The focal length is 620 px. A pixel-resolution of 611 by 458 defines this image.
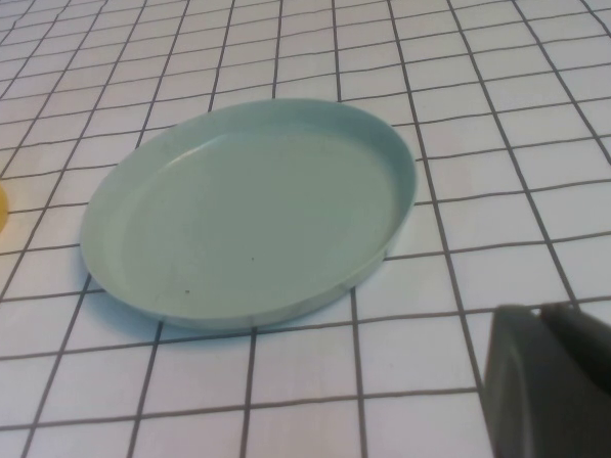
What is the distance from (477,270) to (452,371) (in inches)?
2.60

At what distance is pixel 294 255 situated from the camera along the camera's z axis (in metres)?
0.348

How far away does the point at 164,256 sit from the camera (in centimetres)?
36.2

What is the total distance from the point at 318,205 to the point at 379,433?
0.155 metres

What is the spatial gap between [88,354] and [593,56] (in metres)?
0.412

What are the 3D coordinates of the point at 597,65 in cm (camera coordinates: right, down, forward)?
(21.4, -12.0, 46.4)

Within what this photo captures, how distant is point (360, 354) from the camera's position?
0.295 m

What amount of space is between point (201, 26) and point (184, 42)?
3.8cm

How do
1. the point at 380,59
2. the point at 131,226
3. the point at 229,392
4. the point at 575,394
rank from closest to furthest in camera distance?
the point at 575,394 < the point at 229,392 < the point at 131,226 < the point at 380,59

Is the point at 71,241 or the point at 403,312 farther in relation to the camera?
the point at 71,241

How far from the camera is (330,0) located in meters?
0.645

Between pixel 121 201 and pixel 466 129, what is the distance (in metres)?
0.235

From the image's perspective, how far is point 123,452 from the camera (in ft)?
0.899

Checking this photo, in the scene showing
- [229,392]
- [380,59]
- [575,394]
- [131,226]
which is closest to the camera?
[575,394]

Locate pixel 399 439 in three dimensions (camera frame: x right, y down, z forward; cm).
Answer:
(3.9, 8.7, 25.8)

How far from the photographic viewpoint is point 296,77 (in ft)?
1.725

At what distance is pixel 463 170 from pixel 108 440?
0.255 metres

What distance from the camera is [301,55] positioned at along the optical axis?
55.5cm

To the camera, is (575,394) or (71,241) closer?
(575,394)

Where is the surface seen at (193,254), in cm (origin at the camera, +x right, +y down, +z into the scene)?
(-6.5, 1.5, 36.1)

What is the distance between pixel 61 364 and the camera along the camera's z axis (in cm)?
32.0

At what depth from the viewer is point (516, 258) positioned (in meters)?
0.327
